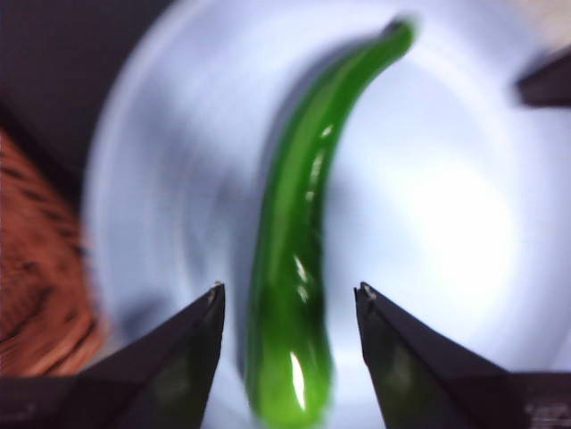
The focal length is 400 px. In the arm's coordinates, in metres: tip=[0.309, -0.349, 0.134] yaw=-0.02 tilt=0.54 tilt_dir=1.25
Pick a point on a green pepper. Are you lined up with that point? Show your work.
Green pepper: pixel (288, 359)
Going straight down, the gripper lands at: (273, 292)
Gap right in the picture: about 0.008 m
Gap up in the picture: about -0.030 m
Picture right, in the arm's axes = (cos(yaw), sin(yaw)) = (cos(-0.02), sin(-0.02)) = (1.000, -0.020)
Picture up, in the arm's axes = (-sin(yaw), cos(yaw)) = (0.020, 1.000)
Move = gap right * picture right + gap up * picture up = 0.008 * (1.000, -0.020) + (-0.030) * (0.020, 1.000) = (0.007, -0.030) m
New position = tip + move = (0.309, -0.349) + (0.007, -0.030) = (0.316, -0.379) m
Length of the move = sqrt(0.007^2 + (-0.030)^2) = 0.031 m
Lined up (within 0.02 m)? 0.031 >= 0.02, so no
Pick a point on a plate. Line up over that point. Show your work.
Plate: pixel (449, 205)
Going straight down, the gripper lands at: (273, 292)
Gap right in the picture: about 0.089 m
Gap up in the picture: about 0.042 m
Picture right, in the arm's axes = (cos(yaw), sin(yaw)) = (cos(-0.02), sin(-0.02)) = (1.000, -0.020)
Picture up, in the arm's axes = (-sin(yaw), cos(yaw)) = (0.020, 1.000)
Move = gap right * picture right + gap up * picture up = 0.089 * (1.000, -0.020) + 0.042 * (0.020, 1.000) = (0.090, 0.040) m
New position = tip + move = (0.309, -0.349) + (0.090, 0.040) = (0.399, -0.309) m
Length of the move = sqrt(0.090^2 + 0.040^2) = 0.098 m
Lined up before the move (within 0.02 m)? 0.098 >= 0.02, so no
